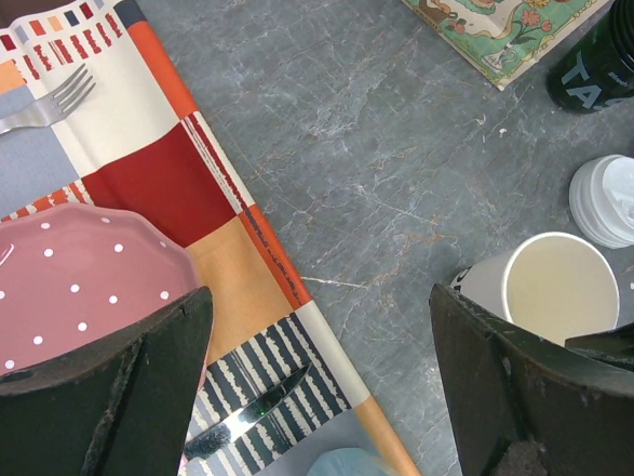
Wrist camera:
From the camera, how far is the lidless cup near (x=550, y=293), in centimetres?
32.3 centimetres

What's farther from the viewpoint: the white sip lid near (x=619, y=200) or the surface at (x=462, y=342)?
the white sip lid near (x=619, y=200)

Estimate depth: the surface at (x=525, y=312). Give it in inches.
14.0 inches

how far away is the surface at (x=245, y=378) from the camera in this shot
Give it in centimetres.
34.2 centimetres

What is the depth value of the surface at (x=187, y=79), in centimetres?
37.6 centimetres

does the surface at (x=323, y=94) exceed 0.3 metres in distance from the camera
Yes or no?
yes

